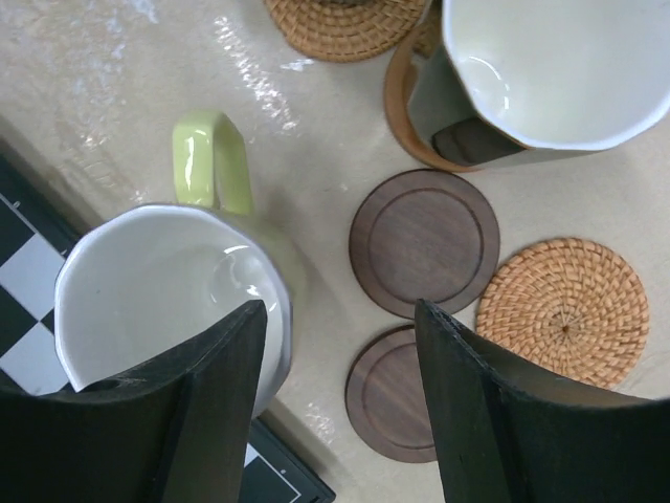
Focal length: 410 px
In this picture, how far from the camera is the pale green cup seen at <157, 288>?
Answer: 0.177m
which one is more distant the surface at <654, 133> or the surface at <475, 413>
Answer: The surface at <654, 133>
Estimate how far from the lens the woven coaster seen at <565, 309> is.
Answer: 0.251m
Which sits closer to the camera, the surface at <531, 451> or the surface at <313, 215>, in this frame?
Answer: The surface at <531, 451>
How much is the distance from the woven coaster seen at <565, 309> to the pale green cup seen at <157, 288>?
Answer: 0.230m
Find the distance between the surface at <417, 297> and the camera.
Answer: 0.248m
